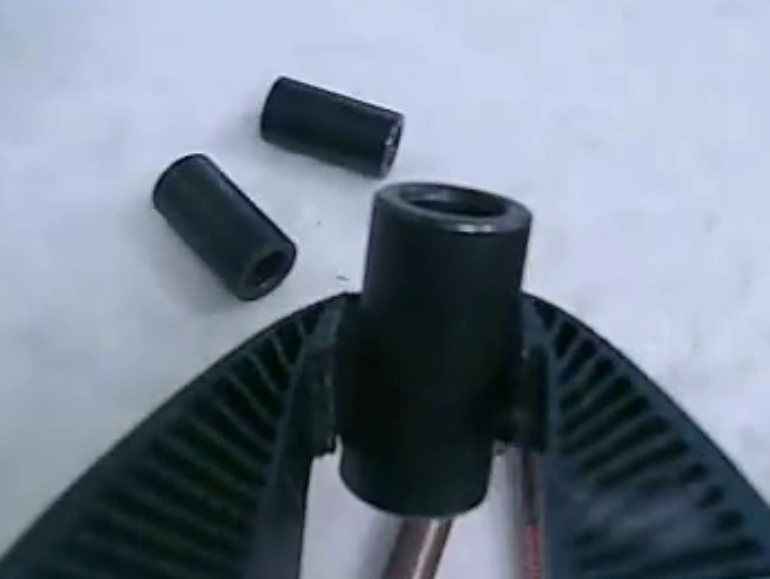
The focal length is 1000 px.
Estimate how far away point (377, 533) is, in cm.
19.8
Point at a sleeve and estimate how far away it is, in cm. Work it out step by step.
Pixel: (439, 246)
Endpoints: (411, 514), (447, 185)
Size in the image = √((447 − 411)² + (514 − 185)²) = 331 px
Real size ≈ 4.2 cm
Depth = focal length × real size ÷ size in the image = 1000 × 4.2 ÷ 331 = 12.7 cm
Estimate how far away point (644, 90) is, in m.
0.295
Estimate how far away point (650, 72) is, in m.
0.300
